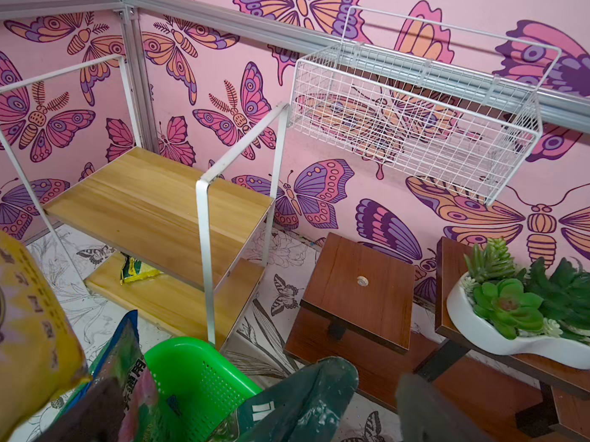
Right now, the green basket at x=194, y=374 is 0.381 meters from the gripper tips.
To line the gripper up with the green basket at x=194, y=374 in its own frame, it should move 0.104 meters left and 0.284 meters down.
